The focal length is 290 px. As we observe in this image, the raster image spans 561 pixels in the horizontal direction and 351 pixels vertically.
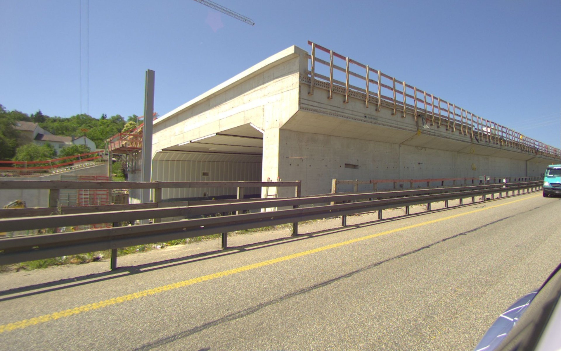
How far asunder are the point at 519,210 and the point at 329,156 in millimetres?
8123

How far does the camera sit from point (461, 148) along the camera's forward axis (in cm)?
2454

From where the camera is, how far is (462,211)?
11.8 metres

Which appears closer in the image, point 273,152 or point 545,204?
point 273,152

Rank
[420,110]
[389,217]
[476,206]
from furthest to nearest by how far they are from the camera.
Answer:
[420,110] → [476,206] → [389,217]

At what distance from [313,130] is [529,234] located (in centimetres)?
824

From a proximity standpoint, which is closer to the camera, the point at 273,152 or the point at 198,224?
the point at 273,152

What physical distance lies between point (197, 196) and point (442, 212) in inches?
841

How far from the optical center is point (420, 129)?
58.2ft

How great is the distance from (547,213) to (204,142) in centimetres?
1755

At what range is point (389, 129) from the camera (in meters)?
15.9

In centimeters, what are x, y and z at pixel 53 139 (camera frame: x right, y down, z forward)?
(-5787, -802, 7535)

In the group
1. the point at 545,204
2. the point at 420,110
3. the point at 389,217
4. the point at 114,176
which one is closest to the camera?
the point at 389,217

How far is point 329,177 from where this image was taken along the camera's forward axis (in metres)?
14.0

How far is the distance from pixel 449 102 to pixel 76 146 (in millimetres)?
68361

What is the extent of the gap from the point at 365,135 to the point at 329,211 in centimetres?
924

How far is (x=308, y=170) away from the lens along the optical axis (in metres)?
13.1

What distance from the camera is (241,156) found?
97.6 ft

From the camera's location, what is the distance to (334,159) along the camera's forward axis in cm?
1430

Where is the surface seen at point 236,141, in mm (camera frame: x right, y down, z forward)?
(-2692, -1946, 19275)

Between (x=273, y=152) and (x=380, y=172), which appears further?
(x=380, y=172)

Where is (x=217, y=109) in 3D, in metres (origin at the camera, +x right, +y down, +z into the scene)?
(-3.31, -3.35, 16.21)

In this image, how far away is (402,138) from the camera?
17.8 metres
